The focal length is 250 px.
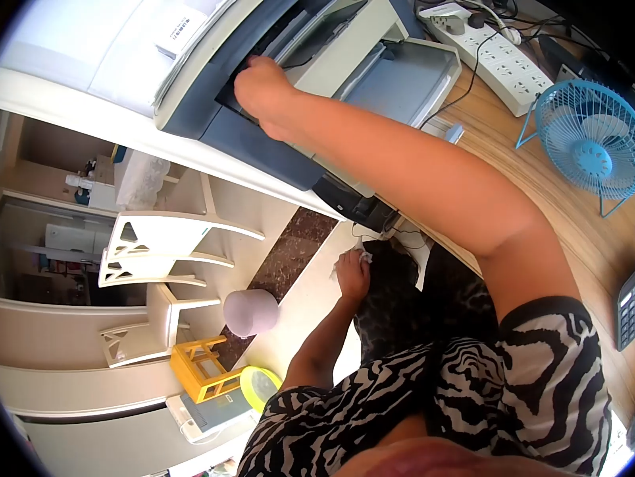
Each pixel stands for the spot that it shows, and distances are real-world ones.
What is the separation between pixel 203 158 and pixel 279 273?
38.50 inches

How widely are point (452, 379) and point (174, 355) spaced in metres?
1.67

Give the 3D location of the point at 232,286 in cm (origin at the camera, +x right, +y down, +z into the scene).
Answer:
(-61.2, 34.5, 165.4)

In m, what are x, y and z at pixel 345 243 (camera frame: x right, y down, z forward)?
(0.142, 0.023, 1.228)

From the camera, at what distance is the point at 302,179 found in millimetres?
393

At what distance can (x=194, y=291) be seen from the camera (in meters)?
2.02

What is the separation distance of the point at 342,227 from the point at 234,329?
814 mm

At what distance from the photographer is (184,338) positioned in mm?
1827

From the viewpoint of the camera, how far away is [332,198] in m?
0.76

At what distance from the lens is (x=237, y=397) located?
1445 mm

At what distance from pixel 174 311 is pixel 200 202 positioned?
74.8cm

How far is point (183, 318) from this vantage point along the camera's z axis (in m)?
2.06

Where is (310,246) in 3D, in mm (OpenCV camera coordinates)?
(-37, 44, 1332)

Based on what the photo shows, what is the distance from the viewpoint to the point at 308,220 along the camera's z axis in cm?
134.6

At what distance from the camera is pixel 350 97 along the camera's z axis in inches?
14.58

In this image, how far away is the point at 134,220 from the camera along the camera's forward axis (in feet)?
4.46

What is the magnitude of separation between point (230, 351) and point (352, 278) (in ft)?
4.88
